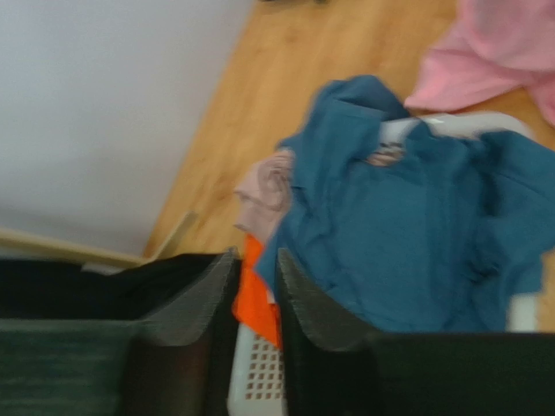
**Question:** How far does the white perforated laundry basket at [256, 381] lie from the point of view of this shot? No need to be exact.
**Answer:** 16 in

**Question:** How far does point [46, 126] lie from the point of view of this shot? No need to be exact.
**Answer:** 22 in

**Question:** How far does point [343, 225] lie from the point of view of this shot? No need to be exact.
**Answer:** 16 in

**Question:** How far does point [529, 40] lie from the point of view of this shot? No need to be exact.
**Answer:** 15 in

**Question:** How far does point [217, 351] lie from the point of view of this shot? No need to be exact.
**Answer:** 4 in

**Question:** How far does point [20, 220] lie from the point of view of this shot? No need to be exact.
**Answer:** 23 in

